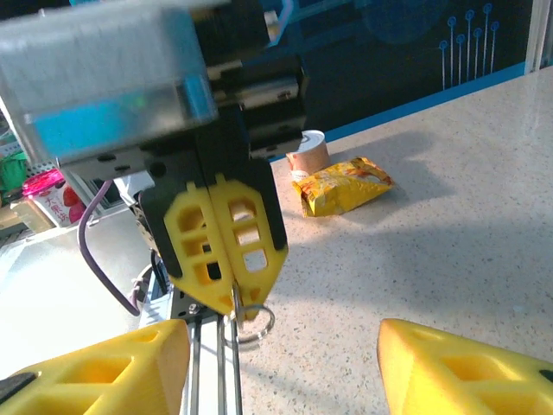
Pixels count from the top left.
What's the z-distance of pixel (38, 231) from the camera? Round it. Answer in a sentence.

The distance between the lens and pixel (38, 231) is 29 inches.

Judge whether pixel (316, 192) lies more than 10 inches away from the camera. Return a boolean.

True

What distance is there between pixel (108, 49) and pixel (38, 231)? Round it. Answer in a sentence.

Measured in 3D, the distance from pixel (108, 49) to pixel (38, 231) is 33 inches.

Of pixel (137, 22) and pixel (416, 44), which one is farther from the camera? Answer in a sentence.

Of the two, pixel (416, 44) and pixel (137, 22), the farther is pixel (416, 44).

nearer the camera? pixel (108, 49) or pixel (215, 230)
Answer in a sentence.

Measured from the camera, the closer of pixel (108, 49) and pixel (215, 230) is pixel (108, 49).

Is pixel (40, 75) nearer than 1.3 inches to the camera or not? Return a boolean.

False

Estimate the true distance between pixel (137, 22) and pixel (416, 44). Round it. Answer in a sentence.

From pixel (137, 22) to pixel (416, 44) it is 30 inches.

